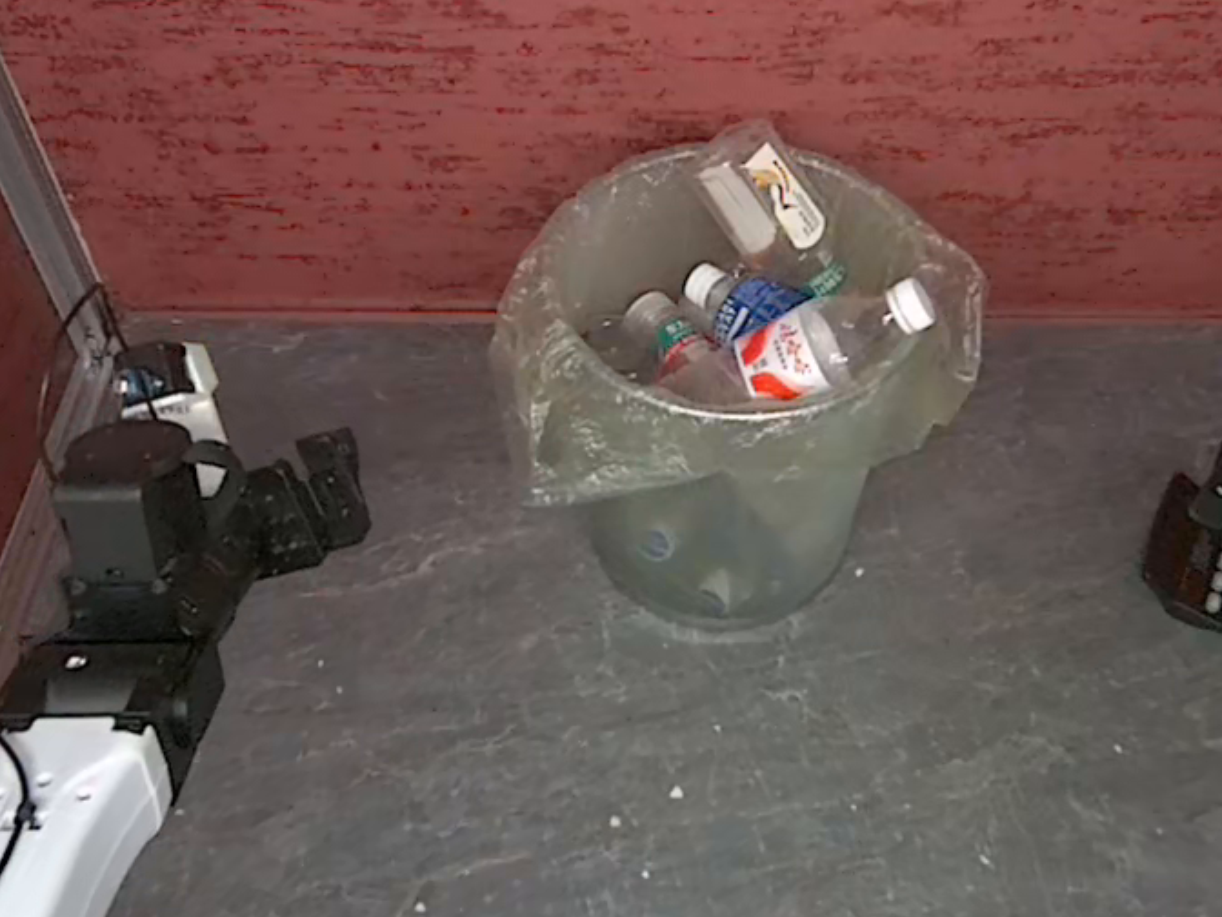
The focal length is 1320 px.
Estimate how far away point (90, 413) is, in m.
1.210
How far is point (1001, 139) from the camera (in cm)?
111.1
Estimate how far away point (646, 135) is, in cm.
110.6
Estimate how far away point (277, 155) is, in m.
1.124
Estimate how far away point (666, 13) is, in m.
1.009
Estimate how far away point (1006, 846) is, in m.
0.920
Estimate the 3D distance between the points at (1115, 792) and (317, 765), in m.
0.579
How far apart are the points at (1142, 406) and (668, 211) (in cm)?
49.3
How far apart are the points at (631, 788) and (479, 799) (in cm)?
11.0
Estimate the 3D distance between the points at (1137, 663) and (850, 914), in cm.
30.7
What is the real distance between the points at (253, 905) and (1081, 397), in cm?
80.3
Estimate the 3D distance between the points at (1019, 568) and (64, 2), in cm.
87.7
